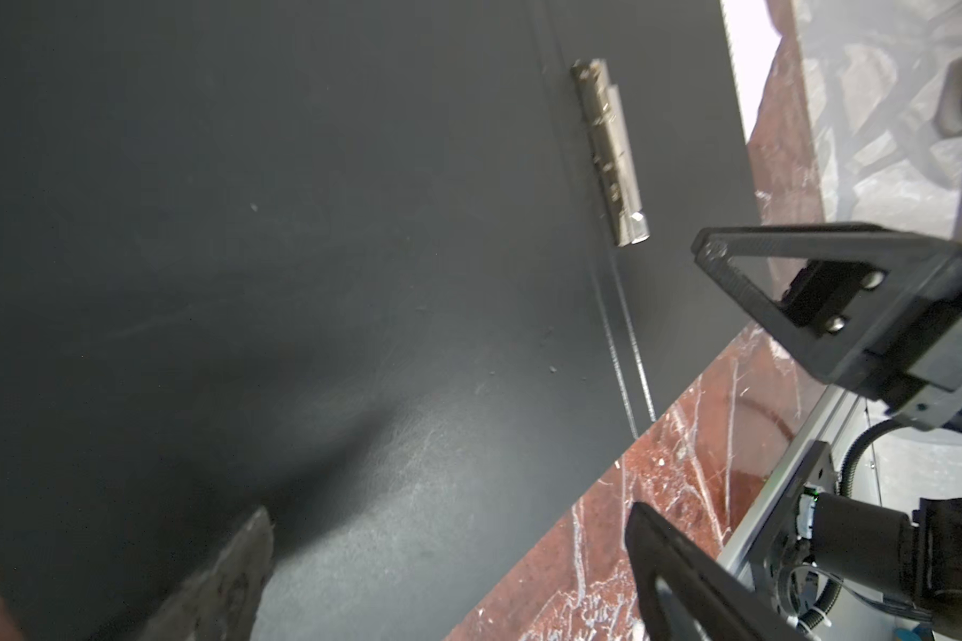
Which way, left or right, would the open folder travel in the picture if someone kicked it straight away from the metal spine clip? Left
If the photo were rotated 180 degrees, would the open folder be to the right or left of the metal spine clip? Right
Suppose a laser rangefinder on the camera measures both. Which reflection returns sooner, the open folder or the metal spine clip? The open folder
